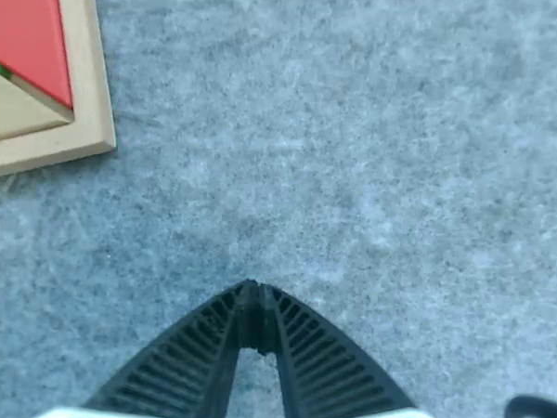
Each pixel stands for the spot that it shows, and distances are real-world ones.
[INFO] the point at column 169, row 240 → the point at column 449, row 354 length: 9.8 cm
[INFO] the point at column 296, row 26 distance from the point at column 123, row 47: 6.4 cm
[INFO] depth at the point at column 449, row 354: 12.9 cm
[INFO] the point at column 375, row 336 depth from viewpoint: 13.2 cm
